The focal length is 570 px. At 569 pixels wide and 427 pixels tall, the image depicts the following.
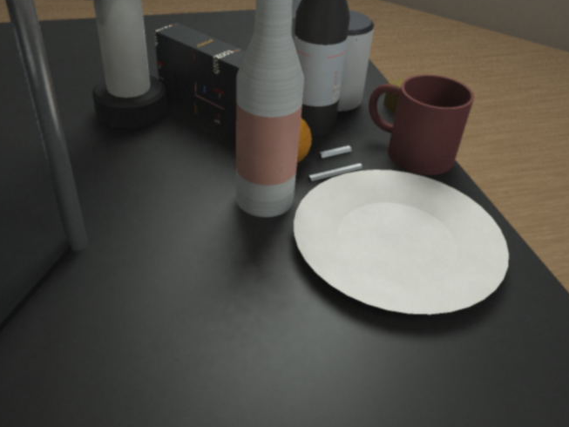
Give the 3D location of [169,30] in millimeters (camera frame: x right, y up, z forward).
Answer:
(-142, 226, 697)

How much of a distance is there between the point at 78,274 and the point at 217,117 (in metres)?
0.278

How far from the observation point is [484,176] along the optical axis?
217.3cm

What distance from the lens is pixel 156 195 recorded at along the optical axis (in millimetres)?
588

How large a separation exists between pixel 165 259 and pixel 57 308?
4.00 inches

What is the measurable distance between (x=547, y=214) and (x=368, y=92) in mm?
1479

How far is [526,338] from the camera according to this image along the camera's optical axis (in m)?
0.475

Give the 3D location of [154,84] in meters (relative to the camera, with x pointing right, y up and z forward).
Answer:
(-0.160, 0.160, 0.699)

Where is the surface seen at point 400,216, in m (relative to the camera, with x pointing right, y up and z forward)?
(0.117, -0.003, 0.580)

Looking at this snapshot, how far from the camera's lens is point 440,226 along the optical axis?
0.572 meters

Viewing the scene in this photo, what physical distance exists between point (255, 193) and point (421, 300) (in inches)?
7.27

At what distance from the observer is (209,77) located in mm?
668

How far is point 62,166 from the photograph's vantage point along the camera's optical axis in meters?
0.461

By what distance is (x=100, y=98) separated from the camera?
666mm

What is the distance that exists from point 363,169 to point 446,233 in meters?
0.127

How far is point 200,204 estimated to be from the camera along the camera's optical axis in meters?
0.582

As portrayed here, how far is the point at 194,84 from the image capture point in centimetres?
69.2
